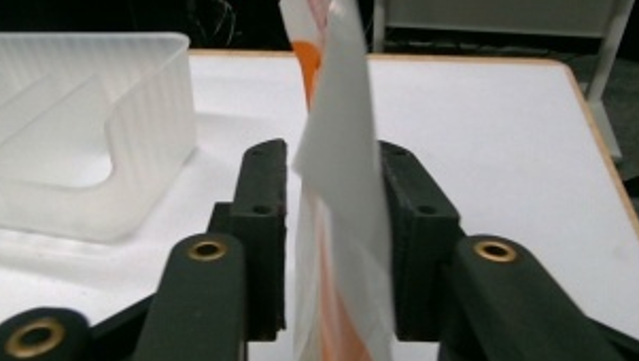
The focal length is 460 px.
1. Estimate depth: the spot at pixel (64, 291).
265 mm
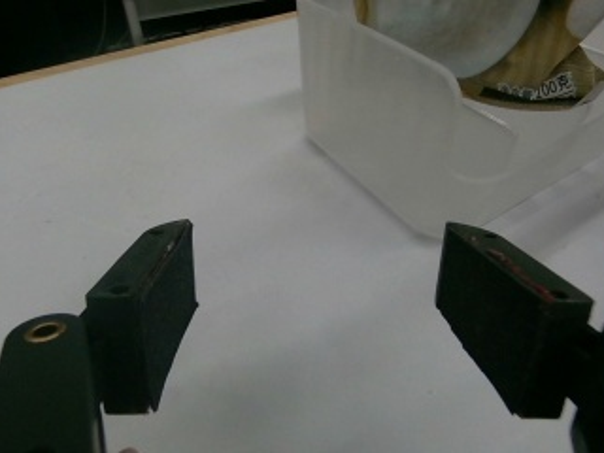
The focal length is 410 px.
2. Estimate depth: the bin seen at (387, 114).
197 mm
